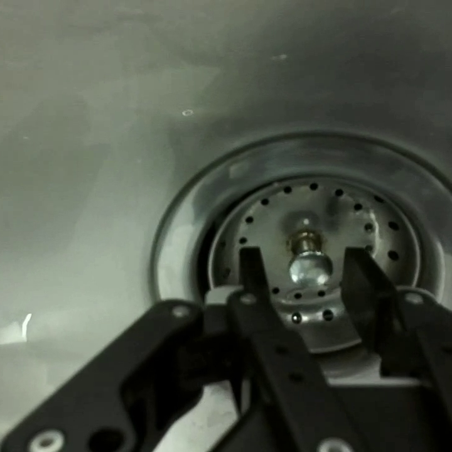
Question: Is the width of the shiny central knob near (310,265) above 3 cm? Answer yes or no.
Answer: No

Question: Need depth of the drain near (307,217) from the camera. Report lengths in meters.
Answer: Approximately 0.158 m

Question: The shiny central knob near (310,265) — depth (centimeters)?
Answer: Approximately 16.5 cm

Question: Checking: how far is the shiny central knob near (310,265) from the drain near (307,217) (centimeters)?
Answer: Approximately 1.9 cm

